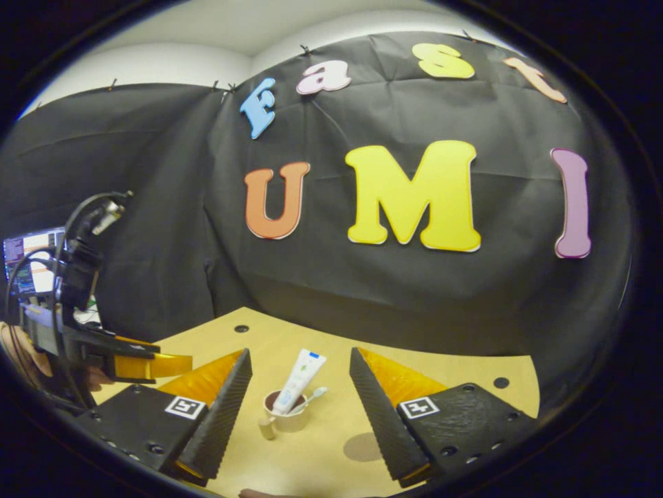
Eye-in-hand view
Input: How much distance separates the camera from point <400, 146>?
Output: I'd say 538 millimetres.
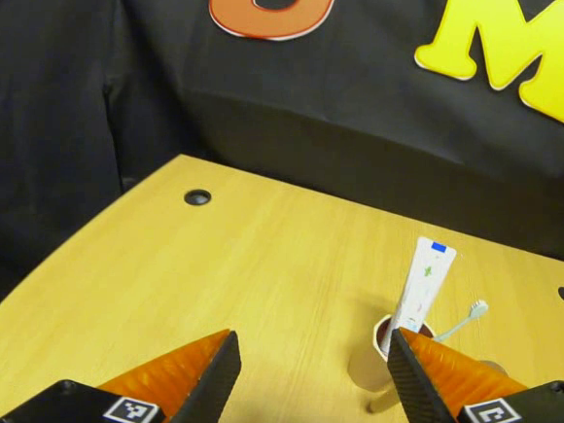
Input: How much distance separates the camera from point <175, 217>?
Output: I'd say 511 millimetres.
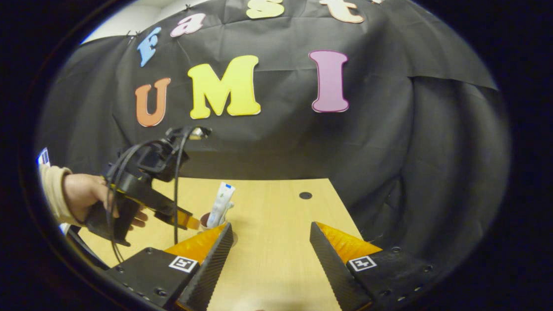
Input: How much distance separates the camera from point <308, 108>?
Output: I'd say 615 millimetres.
